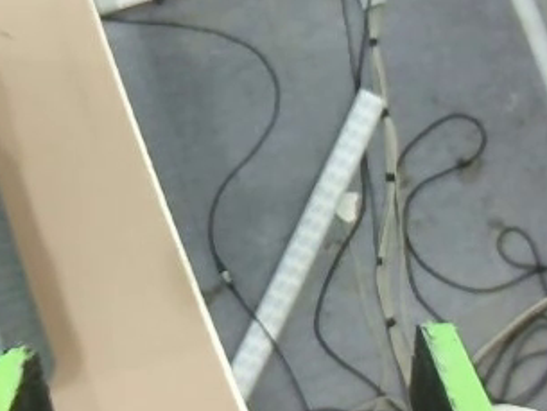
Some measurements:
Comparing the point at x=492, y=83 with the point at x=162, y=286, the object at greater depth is the point at x=492, y=83.
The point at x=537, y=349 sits 1.40 m from the camera.
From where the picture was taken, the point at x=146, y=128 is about 1.35 m away.
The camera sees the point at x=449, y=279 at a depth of 1.40 m.
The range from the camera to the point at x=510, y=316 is 1.40 m.
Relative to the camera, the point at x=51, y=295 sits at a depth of 0.46 m.
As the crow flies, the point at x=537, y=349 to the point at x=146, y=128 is 1.01 m.
